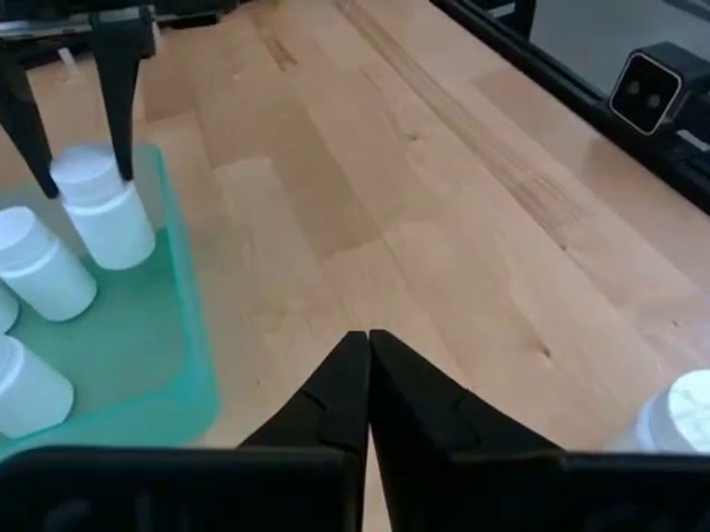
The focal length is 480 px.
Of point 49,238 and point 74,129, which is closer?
point 49,238

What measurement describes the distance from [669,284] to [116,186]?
313 millimetres

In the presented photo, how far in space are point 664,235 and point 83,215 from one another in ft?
1.12

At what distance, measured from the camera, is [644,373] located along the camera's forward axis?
0.25 meters

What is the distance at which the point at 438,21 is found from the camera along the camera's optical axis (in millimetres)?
505

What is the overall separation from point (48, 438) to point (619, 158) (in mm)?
382

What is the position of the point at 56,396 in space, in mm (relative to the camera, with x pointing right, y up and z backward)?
(-163, -72, -247)

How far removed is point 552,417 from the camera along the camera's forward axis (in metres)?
0.24

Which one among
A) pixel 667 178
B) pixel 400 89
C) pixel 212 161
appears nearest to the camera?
pixel 667 178

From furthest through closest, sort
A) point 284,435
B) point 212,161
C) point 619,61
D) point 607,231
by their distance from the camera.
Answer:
point 619,61
point 212,161
point 607,231
point 284,435

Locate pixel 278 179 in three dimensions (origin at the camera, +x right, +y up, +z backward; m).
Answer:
(-0.060, 0.067, -0.369)

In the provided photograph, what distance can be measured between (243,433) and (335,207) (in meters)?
0.17

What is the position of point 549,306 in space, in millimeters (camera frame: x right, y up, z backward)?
(109, -23, -280)

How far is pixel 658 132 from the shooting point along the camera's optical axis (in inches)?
13.24

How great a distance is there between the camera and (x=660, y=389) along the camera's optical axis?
0.807ft

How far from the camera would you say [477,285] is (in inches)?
11.53

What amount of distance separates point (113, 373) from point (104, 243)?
77 millimetres

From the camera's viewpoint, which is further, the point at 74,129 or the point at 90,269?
the point at 74,129

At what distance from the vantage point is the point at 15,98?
0.22 m

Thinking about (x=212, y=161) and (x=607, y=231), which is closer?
(x=607, y=231)

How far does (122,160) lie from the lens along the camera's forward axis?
0.816 feet

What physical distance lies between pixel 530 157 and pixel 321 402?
0.33 metres

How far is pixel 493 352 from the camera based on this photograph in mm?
265
